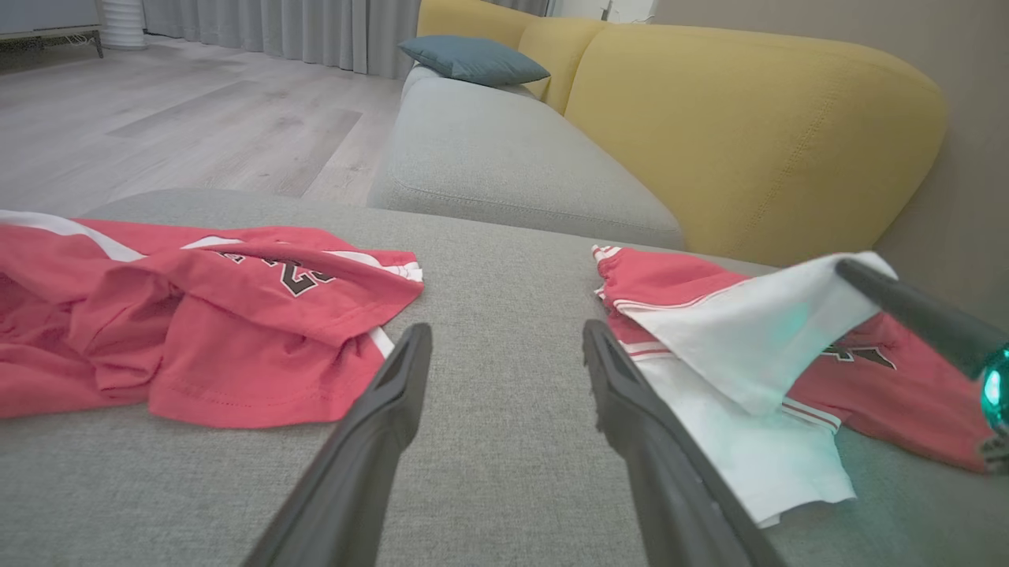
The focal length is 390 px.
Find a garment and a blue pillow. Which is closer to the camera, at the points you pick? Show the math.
Garment: pixel (215, 324), depth ≈ 19.2 cm
Blue pillow: pixel (470, 60), depth ≈ 146.3 cm
Compare the depths: 19.2 < 146.3
Answer: garment
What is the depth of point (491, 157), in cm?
67.1
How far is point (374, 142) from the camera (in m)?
1.745
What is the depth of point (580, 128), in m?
1.335
